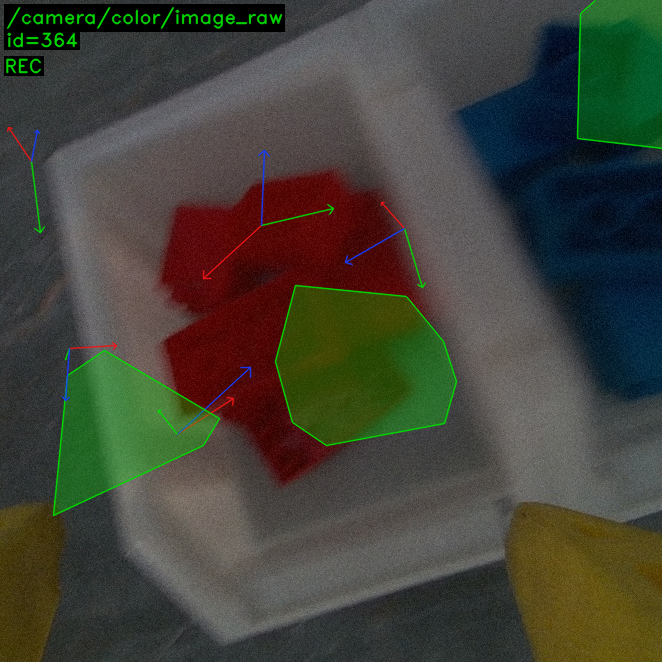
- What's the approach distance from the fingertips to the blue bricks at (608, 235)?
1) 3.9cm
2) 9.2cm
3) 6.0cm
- 2
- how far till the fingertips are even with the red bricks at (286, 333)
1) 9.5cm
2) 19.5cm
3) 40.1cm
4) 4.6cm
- 1
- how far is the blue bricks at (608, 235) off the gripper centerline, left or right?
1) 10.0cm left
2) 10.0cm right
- 2
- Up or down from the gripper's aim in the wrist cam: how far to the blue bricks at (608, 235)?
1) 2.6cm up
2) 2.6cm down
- 1
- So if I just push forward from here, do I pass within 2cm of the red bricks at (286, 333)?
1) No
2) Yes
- 2
